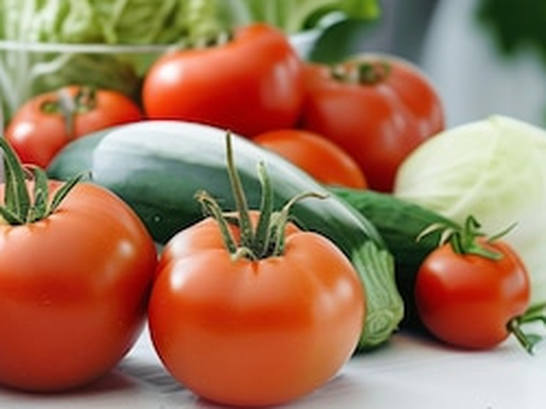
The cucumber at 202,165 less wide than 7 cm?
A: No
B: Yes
B
